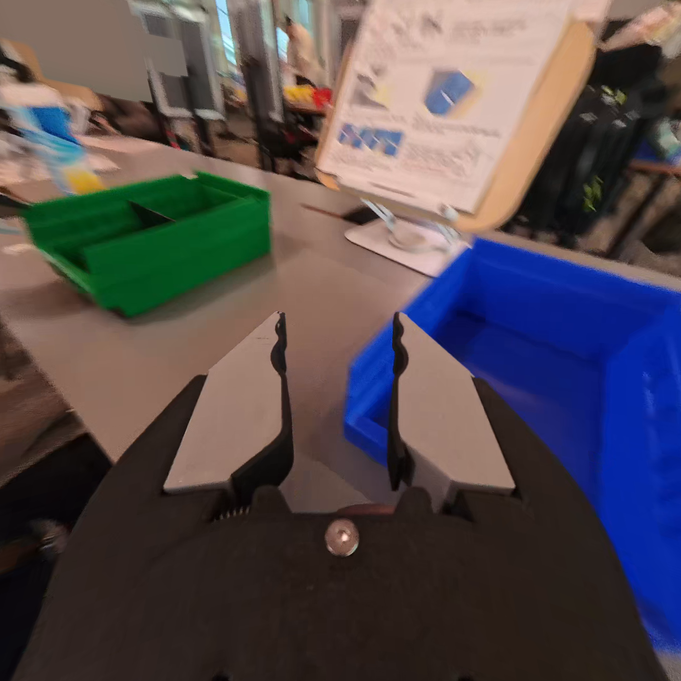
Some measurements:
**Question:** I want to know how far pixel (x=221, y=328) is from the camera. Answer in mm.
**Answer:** 379 mm

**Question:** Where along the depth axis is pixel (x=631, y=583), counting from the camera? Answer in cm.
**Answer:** 17.0 cm

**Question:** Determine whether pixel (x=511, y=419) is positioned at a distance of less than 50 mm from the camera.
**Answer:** No

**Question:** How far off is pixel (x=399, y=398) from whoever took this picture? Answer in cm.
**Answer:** 8.4 cm

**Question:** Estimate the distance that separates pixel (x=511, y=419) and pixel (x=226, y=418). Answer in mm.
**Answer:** 77 mm

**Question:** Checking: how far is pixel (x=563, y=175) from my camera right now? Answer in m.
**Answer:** 1.411 m

